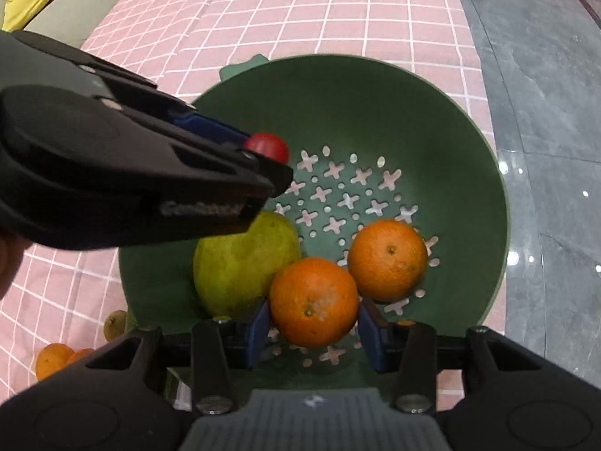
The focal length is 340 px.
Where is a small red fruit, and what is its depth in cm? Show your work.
Location: (270, 145)
Endpoints: (249, 137), (289, 154)
Apparent size = sqrt((289 - 249)**2 + (154 - 137)**2) = 43 px
Real size ~ 2.3 cm
Depth = focal length * real size / apparent size = 340 * 2.3 / 43 = 18.2 cm
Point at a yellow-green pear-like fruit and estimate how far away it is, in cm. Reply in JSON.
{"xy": [238, 270], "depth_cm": 16.8}
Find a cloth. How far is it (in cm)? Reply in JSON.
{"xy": [297, 3], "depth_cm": 35.5}
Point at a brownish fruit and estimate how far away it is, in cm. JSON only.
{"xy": [114, 324], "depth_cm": 20.8}
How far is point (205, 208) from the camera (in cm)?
8.5
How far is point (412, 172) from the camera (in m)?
0.22
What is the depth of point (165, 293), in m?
0.17
